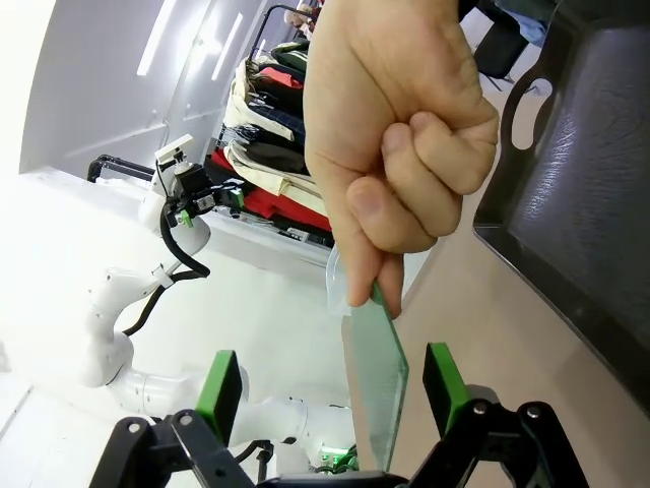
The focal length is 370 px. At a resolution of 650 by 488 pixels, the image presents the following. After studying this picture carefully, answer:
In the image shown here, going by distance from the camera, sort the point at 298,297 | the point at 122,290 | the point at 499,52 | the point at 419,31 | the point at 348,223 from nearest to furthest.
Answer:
the point at 419,31, the point at 348,223, the point at 122,290, the point at 499,52, the point at 298,297

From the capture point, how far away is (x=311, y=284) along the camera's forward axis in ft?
6.254

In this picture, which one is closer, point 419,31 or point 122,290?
point 419,31

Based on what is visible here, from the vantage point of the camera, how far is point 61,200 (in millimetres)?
1604

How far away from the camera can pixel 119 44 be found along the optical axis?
6.734 ft

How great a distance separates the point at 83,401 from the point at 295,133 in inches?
100.27

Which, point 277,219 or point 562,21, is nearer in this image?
point 562,21

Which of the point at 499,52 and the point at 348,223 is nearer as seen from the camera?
the point at 348,223

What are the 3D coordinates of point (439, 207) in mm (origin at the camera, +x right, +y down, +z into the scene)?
(53, -21, 163)

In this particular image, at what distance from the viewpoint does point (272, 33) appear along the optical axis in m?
5.531

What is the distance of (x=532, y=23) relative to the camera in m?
0.982

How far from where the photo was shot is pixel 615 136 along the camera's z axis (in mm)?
208

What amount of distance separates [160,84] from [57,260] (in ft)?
7.300

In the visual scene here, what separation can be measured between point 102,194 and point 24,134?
2.033 feet

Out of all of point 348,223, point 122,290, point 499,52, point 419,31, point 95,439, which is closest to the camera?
point 419,31

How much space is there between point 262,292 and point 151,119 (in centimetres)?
255.3

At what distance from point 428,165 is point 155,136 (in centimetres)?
409.2

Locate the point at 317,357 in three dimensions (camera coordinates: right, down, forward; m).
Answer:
(-0.044, 0.583, 1.992)

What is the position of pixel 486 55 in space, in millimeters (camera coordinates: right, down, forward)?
(759, -925, 1433)

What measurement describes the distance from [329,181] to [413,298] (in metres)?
0.429

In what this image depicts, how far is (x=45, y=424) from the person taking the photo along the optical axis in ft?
6.959

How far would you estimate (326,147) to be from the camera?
16.9 cm

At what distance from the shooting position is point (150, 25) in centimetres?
235.0
